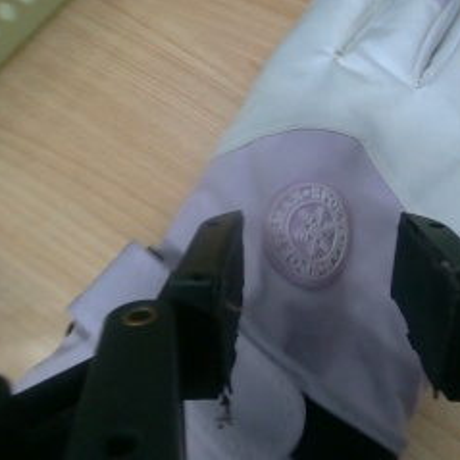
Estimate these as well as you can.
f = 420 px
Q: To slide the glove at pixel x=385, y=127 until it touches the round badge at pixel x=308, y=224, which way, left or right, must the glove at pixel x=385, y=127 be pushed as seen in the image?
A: left
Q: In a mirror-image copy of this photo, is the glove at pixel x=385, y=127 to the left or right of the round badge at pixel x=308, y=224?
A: left
